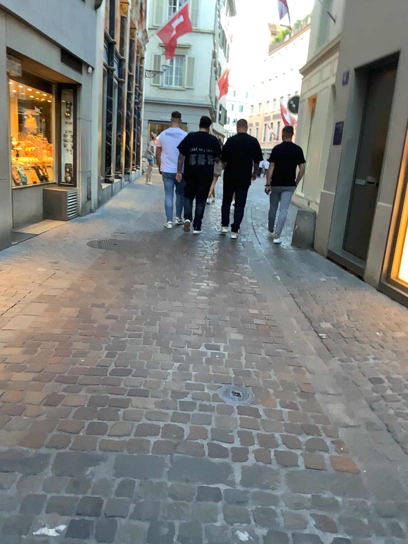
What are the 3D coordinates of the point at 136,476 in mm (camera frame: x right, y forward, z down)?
(-265, 1788, 830)

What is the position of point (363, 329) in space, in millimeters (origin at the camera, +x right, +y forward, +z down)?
(1242, 3508, 491)

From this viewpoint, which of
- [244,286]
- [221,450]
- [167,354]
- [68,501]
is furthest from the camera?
[244,286]

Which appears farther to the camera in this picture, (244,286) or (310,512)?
(244,286)

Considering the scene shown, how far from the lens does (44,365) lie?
2.62 meters

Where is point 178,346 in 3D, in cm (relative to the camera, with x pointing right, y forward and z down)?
(-16, 301, 53)

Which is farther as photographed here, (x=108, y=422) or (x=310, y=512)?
(x=108, y=422)

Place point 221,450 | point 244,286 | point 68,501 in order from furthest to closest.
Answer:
point 244,286 > point 221,450 > point 68,501

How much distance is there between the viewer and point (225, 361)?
286cm

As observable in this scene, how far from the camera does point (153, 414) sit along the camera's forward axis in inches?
87.0

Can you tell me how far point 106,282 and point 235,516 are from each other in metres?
2.95

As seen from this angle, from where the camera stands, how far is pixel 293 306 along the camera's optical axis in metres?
3.99

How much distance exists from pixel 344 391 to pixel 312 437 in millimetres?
565

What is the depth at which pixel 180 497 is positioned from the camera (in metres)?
1.70

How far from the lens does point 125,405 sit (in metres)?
2.26

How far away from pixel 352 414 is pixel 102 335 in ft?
5.44

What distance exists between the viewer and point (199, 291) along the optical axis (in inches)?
165

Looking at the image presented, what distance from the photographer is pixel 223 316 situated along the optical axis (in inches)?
141

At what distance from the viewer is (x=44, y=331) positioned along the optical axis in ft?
10.2

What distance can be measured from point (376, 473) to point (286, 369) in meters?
0.95

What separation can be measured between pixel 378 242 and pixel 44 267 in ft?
11.3

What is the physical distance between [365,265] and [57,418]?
3.69 m
